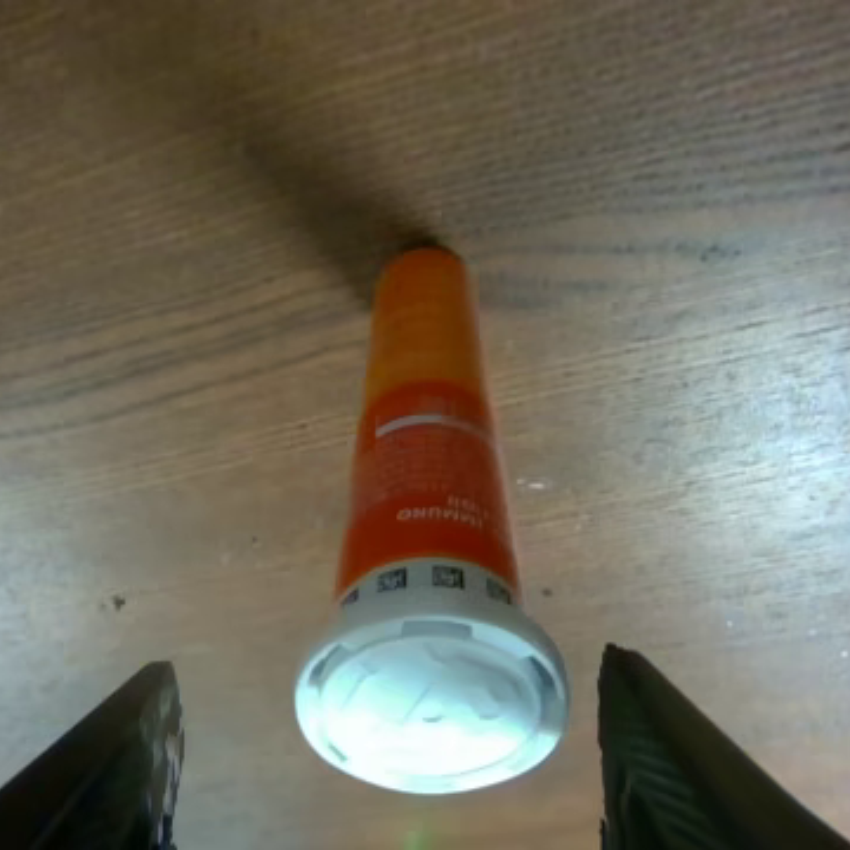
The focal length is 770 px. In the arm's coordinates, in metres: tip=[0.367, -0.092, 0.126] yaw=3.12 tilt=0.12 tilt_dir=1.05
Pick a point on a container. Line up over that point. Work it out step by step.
Container: pixel (430, 681)
Going straight down, the gripper lands at: (357, 700)
Offset right in the image ≈ 0.009 m
Offset up in the image ≈ 0.004 m
Image right, in the arm's axes = (cos(yaw), sin(yaw)) = (cos(3.12), sin(3.12)) = (-1.000, 0.022)
Image up, in the arm's axes = (-sin(yaw), cos(yaw)) = (-0.022, -1.000)
Move = offset right * image right + offset up * image up = 0.009 * (-1.000, 0.022) + 0.004 * (-0.022, -1.000) = (-0.009, -0.004) m
Target = tip + move = (0.367, -0.092) + (-0.009, -0.004) = (0.358, -0.096) m
Distance to move = sqrt((-0.009)^2 + (-0.004)^2) = 0.010 m
Lined up to begin with (within 0.02 m)? 0.010 < 0.02, so yes
